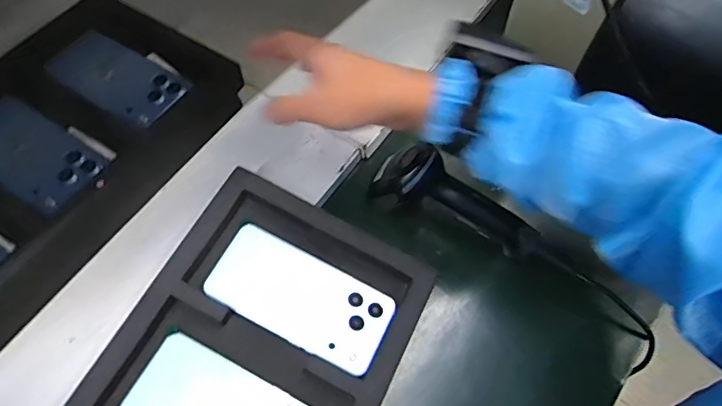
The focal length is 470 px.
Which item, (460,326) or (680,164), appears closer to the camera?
(680,164)

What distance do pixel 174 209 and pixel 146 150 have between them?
0.214 ft

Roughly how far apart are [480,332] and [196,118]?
0.36 meters

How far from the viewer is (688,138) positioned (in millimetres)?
320

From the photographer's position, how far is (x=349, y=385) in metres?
0.40

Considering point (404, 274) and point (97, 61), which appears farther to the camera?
point (97, 61)

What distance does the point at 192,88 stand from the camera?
498 mm

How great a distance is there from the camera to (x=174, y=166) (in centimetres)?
49.7

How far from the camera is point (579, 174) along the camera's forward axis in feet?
1.14

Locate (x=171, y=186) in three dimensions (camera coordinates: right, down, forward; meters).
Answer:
(-0.199, -0.017, 0.499)

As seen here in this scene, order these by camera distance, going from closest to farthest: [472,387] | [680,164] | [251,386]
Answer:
[680,164]
[251,386]
[472,387]

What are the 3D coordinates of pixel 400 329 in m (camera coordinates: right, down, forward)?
(0.036, 0.114, 0.427)

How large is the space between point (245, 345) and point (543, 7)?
1.383 ft

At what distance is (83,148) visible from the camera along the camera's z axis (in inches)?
18.12

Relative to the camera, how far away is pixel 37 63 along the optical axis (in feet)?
1.64

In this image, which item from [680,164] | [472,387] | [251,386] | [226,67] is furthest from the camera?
[226,67]

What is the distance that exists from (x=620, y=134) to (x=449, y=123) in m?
0.12

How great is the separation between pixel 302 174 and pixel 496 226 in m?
0.21

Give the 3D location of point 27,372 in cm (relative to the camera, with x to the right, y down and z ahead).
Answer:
(-28.7, 14.6, 40.9)

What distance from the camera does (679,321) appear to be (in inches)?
12.72

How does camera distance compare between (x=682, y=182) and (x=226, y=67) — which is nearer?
(x=682, y=182)

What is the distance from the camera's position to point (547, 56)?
1.613 ft

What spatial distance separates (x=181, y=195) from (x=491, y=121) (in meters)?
0.32
